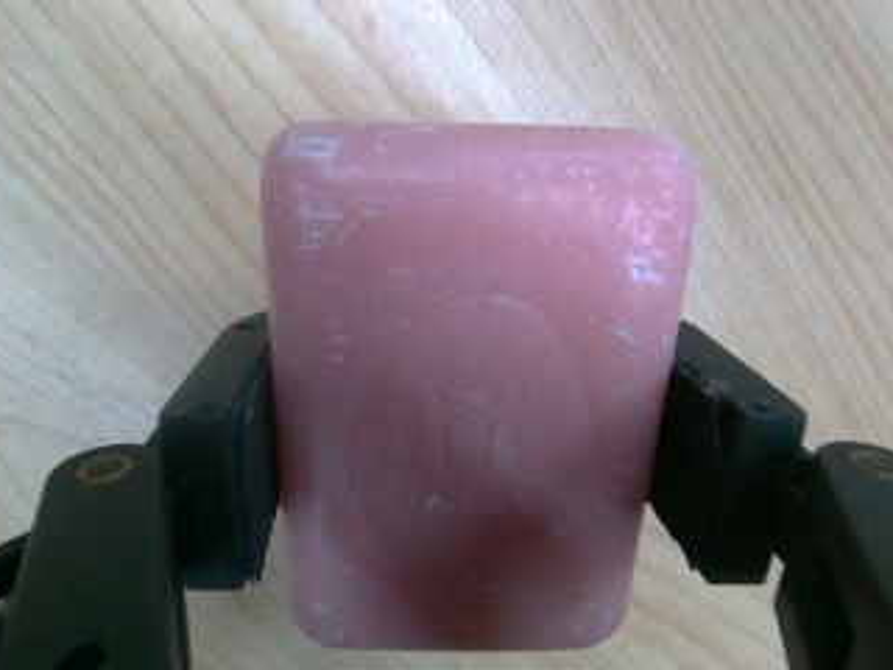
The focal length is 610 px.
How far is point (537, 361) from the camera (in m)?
0.068
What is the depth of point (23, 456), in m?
0.130
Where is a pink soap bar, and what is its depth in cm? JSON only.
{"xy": [481, 244], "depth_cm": 6.2}
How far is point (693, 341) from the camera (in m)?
0.083
